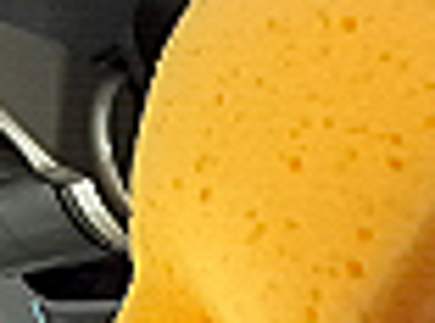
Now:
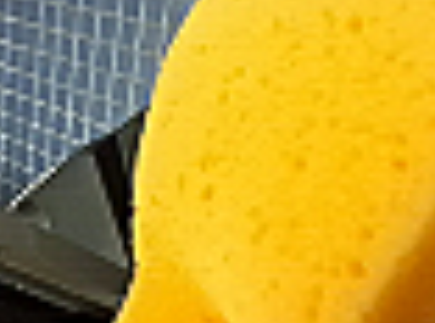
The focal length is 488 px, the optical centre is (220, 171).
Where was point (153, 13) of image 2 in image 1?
out of view
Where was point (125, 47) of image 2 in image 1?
out of view
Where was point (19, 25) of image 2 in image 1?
out of view
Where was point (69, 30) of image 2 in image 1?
out of view
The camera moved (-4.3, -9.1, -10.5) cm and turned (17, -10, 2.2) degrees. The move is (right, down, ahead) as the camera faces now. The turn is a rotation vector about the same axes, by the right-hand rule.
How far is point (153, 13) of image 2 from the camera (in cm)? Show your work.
Match in image 1: out of view, so can't triangulate
Depth ~ 83.7 cm
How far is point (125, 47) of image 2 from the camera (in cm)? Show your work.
Match in image 1: out of view, so can't triangulate
Depth ~ 88.3 cm
